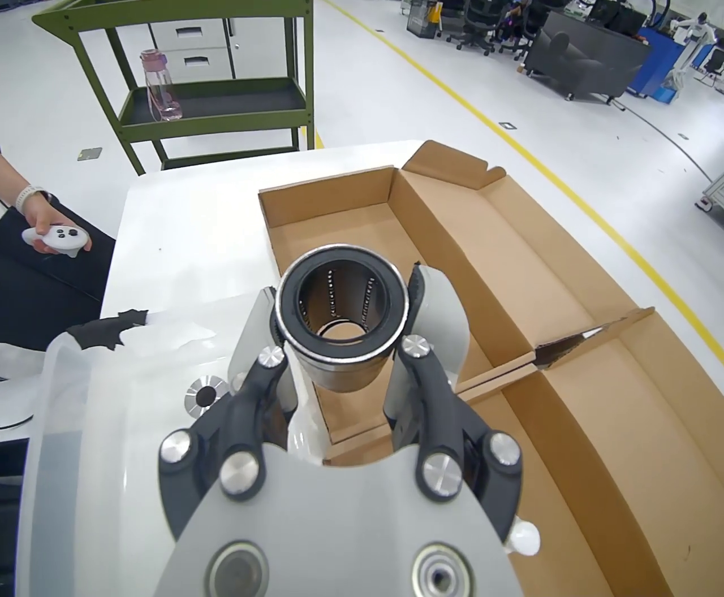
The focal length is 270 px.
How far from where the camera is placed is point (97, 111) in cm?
173.8

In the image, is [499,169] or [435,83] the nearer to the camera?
[499,169]

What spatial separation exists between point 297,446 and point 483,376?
189mm

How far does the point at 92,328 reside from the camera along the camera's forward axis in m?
0.22

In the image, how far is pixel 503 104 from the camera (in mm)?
2227

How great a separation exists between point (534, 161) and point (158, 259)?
7.064 feet

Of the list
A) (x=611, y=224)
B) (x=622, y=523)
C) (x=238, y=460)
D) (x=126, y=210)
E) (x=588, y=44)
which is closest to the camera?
(x=238, y=460)

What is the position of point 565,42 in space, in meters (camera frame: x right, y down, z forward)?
(1.975, -2.235, 2.260)

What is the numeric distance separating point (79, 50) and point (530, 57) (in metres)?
3.78

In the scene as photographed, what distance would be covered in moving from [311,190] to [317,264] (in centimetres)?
30.9

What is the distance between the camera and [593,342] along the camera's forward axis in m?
0.26

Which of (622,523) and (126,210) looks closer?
(622,523)

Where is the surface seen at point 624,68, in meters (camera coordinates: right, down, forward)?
(2.457, -1.947, 2.133)

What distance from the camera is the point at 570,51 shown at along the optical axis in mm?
2243

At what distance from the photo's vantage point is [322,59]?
2.55m

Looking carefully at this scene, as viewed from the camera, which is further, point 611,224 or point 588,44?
point 588,44

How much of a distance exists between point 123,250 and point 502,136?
2.31 metres

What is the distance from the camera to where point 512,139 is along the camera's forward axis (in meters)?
1.88

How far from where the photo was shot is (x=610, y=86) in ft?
7.51

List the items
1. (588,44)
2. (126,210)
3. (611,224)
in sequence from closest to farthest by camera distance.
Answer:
1. (126,210)
2. (611,224)
3. (588,44)

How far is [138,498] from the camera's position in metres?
0.23

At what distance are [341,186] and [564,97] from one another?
340.2 centimetres

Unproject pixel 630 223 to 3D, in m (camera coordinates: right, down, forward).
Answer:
(1.604, -0.351, 1.445)
